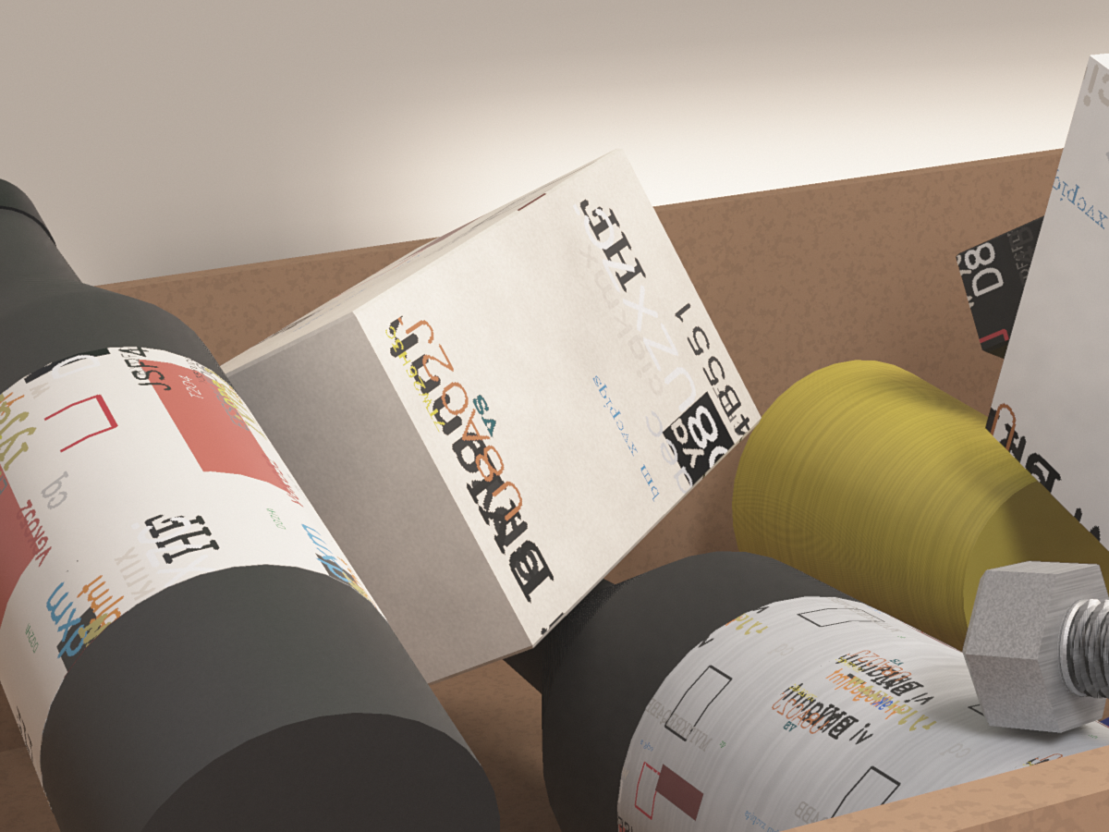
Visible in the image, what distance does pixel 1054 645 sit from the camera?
1.174 ft

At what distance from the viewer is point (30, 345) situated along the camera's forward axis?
413mm

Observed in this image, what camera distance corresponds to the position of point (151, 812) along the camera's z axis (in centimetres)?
31.6

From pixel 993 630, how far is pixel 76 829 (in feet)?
0.470

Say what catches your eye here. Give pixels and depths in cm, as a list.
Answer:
- box (503,413): 46.8 cm

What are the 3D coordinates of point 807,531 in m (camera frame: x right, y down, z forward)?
(0.066, 0.030, 0.601)

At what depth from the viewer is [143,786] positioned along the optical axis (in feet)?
1.049

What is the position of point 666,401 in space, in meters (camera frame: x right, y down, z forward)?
(0.026, -0.003, 0.523)

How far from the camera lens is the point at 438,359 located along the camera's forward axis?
456 mm

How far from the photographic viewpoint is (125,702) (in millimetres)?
333

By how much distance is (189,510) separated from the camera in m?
0.364

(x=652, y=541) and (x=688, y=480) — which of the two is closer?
(x=688, y=480)

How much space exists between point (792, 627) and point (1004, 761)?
0.238ft

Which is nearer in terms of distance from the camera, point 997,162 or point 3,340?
point 3,340

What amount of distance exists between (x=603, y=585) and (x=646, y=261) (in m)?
0.077

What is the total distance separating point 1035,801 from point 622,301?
0.287 meters

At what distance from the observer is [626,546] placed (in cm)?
48.8

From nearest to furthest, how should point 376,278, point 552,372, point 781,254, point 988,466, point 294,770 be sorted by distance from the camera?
point 294,770, point 552,372, point 376,278, point 988,466, point 781,254
